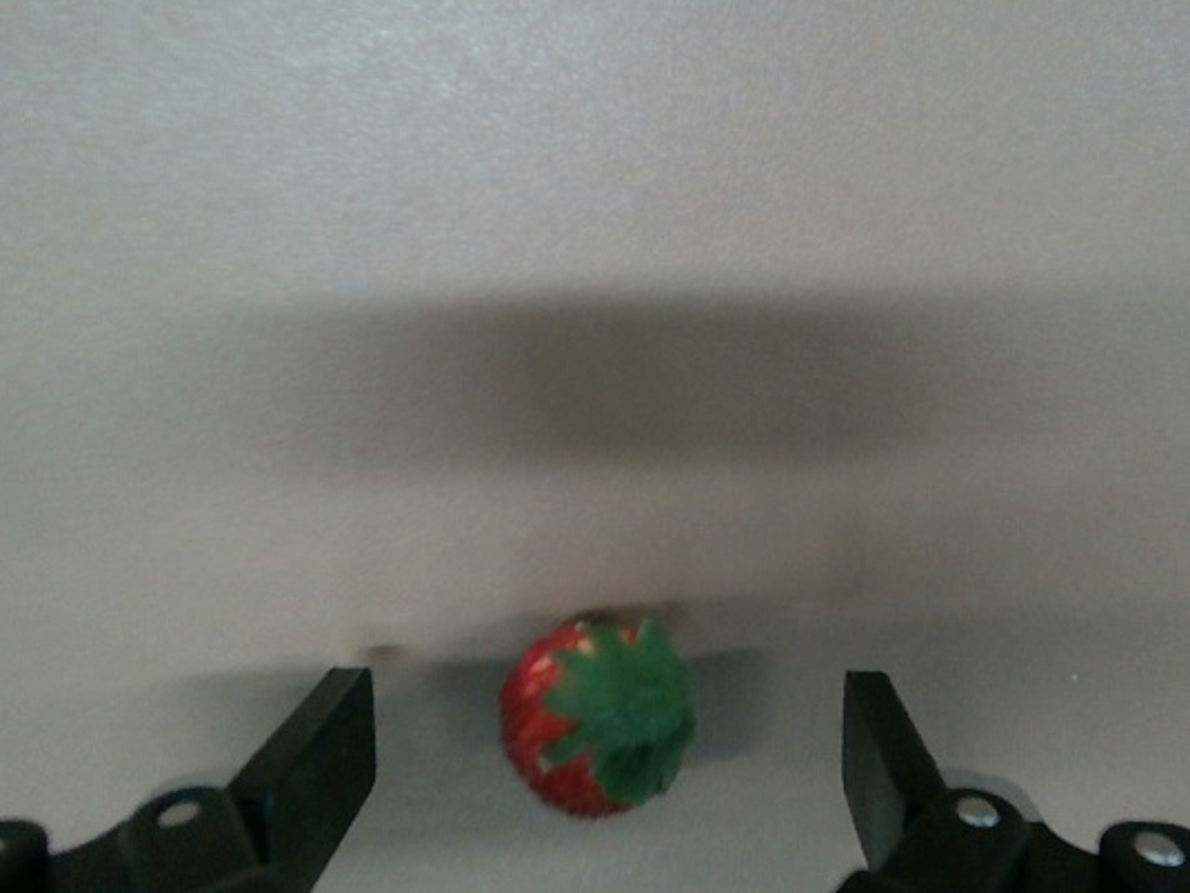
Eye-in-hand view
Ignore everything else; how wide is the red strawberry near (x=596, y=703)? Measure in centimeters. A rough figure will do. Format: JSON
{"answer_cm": 3}
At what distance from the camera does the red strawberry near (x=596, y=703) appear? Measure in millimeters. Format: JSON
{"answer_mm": 144}
